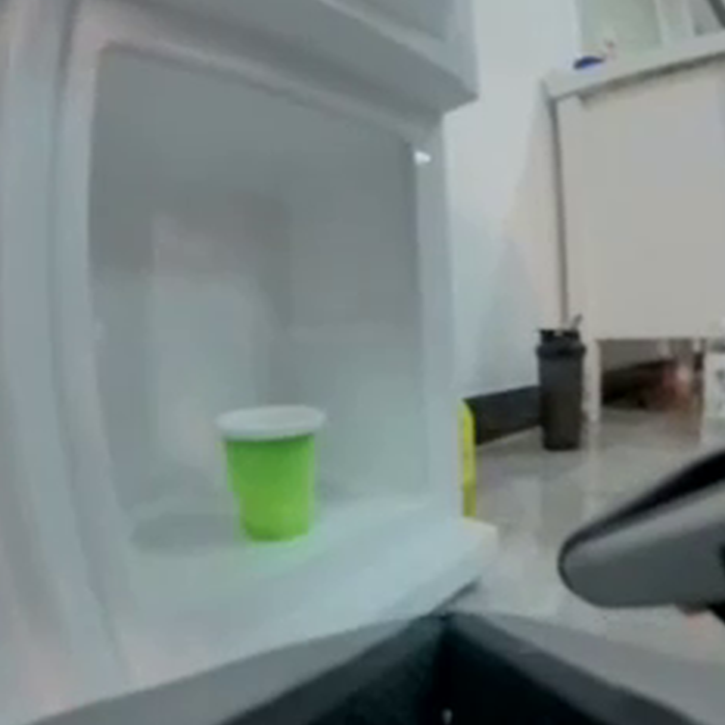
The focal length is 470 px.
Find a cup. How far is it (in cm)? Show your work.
Position in the image: (275, 474)
Opposite edges: (228, 474), (315, 474)
Size in pixels = 315 - 228 = 87 px
True size ≈ 5.5 cm
Distance from the camera = focal length × true size / size in pixels = 470 × 5.5 / 87 = 29.7 cm
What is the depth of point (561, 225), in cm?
98.7
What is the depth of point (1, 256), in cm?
12.0
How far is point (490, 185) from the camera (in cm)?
83.6
